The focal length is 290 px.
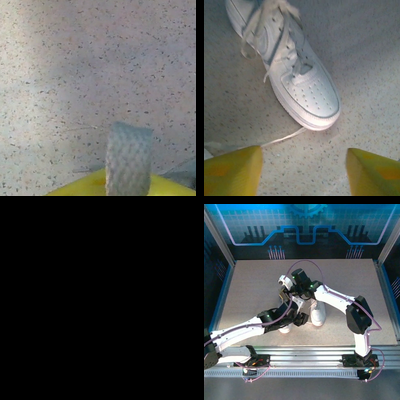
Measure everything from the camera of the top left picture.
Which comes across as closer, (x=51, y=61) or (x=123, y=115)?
(x=123, y=115)

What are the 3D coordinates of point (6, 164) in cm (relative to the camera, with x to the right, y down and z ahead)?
(-9.9, 7.1, 32.6)

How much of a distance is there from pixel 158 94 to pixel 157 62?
0.128 feet

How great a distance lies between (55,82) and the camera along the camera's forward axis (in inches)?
13.80

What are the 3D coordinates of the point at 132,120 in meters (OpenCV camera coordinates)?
(0.036, 0.023, 0.298)

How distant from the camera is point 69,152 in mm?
306

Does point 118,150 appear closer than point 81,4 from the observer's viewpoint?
Yes

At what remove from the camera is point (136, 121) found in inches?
11.64

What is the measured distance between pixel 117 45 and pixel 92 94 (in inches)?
2.66

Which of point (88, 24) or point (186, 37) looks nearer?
point (186, 37)

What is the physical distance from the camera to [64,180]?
0.295m

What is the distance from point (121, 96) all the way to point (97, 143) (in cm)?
5.6

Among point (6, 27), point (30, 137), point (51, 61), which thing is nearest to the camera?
point (30, 137)

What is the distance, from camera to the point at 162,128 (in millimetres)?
283

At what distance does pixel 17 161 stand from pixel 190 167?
207mm

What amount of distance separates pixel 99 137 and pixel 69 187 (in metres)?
0.223

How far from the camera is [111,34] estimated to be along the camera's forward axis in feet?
1.158

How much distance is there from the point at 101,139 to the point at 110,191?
0.787 ft

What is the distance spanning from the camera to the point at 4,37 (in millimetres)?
415

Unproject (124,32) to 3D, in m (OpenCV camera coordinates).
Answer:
(0.033, -0.081, 0.348)

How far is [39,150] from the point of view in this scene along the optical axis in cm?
31.9

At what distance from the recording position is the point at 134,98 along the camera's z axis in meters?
0.306

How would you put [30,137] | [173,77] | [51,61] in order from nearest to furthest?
[173,77] → [30,137] → [51,61]
